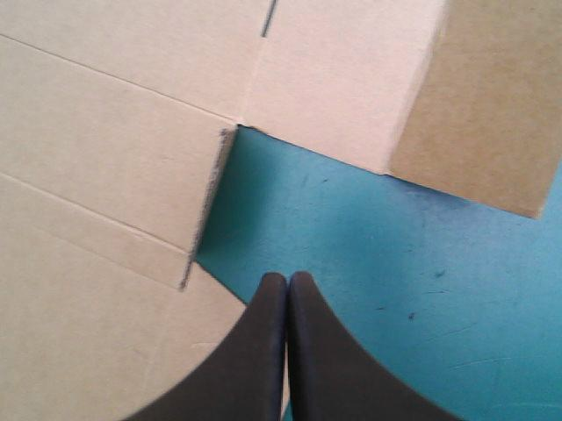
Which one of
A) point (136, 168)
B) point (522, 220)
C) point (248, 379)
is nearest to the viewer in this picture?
point (248, 379)

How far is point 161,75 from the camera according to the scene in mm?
305

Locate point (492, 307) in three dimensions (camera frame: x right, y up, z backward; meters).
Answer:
(0.130, -0.072, -0.268)

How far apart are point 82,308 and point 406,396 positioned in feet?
1.019

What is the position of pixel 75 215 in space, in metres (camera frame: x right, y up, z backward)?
(-0.150, -0.018, -0.322)

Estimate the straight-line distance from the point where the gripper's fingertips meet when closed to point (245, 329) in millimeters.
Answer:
35

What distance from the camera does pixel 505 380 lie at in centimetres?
26.7

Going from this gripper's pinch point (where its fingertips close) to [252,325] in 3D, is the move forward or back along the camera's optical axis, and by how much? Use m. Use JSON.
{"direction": "back", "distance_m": 0.033}

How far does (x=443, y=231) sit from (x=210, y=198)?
0.504 ft

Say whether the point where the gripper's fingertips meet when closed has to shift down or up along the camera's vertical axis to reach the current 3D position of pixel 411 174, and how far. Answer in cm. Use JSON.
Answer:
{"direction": "up", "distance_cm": 4.2}

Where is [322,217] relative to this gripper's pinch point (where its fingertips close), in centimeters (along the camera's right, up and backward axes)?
(2.7, 1.4, -16.5)

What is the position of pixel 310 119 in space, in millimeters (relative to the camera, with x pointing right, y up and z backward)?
(20, 47, -287)

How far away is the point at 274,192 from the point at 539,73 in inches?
6.68

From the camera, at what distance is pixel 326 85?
0.284m

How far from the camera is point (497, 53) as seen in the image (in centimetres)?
26.1

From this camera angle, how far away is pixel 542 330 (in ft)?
0.861

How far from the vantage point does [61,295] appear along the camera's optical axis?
32.6 centimetres

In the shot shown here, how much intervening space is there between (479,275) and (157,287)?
0.705 feet

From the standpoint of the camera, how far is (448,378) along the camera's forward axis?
273 mm

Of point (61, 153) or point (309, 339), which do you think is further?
point (61, 153)

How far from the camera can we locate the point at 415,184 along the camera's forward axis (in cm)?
27.6

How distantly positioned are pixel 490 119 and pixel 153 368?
280 millimetres

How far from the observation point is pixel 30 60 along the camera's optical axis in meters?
0.321

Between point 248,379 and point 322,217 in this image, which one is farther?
point 322,217

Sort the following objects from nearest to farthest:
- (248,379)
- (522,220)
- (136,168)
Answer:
(248,379) → (522,220) → (136,168)

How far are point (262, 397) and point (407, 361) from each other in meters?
0.242

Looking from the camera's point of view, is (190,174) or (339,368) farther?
(190,174)
